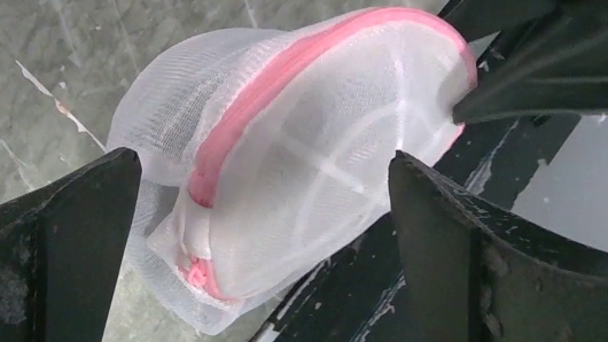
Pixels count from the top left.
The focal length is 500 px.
the bag at [267, 117] approach depth from the gripper tips = 21 millimetres
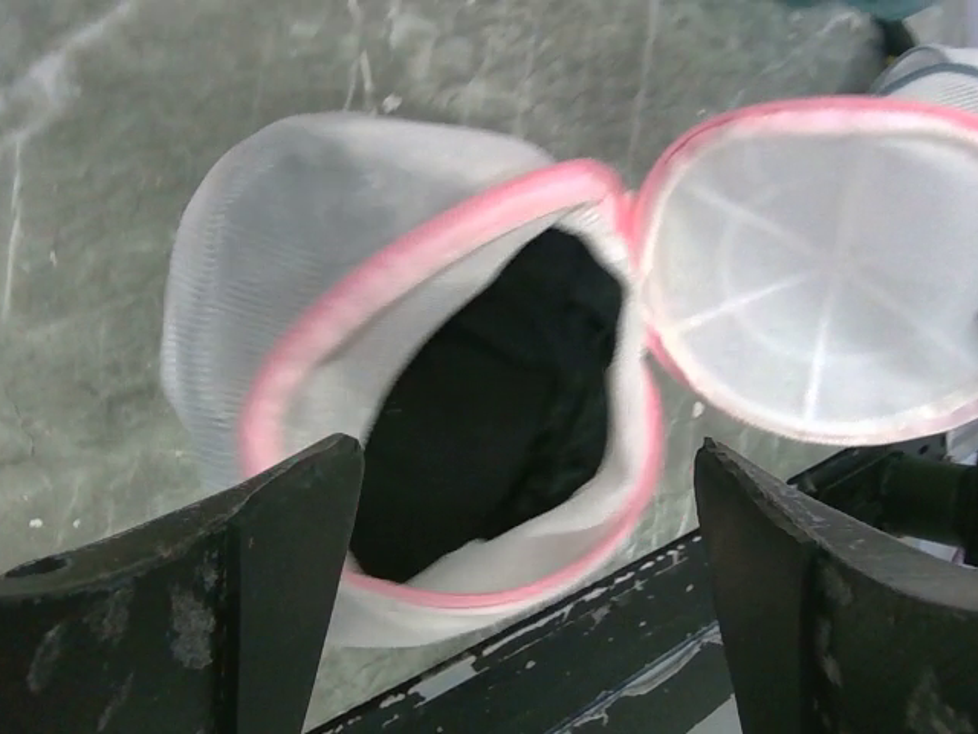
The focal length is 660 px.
the laundry bag at [827, 230] approach depth from the gripper tips = 105 millimetres
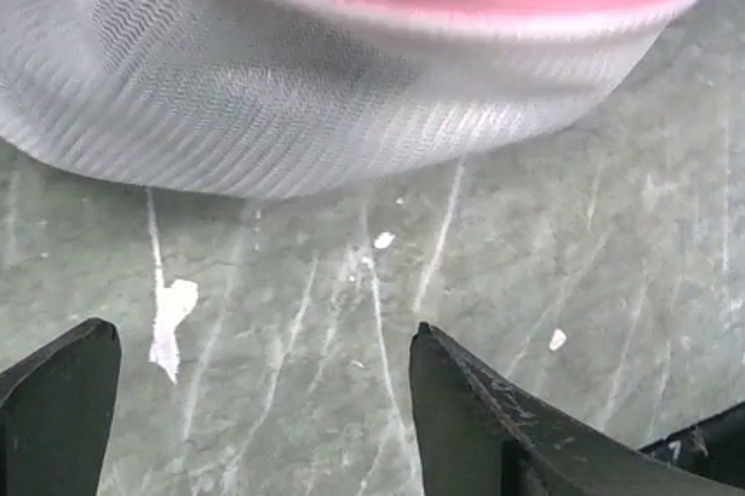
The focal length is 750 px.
the laundry bag at [190, 51] approach depth from the gripper tips = 42 millimetres
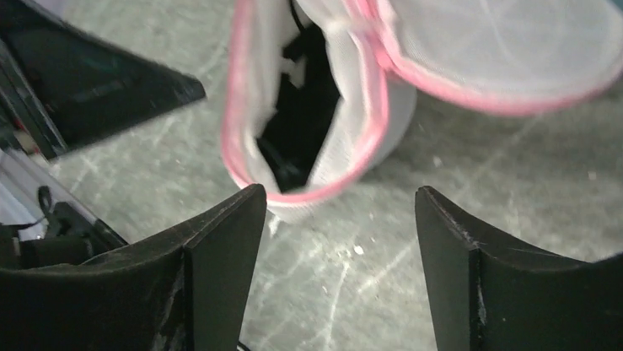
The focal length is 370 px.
the lid at [505, 35] approach depth from the gripper tips = 147 millimetres
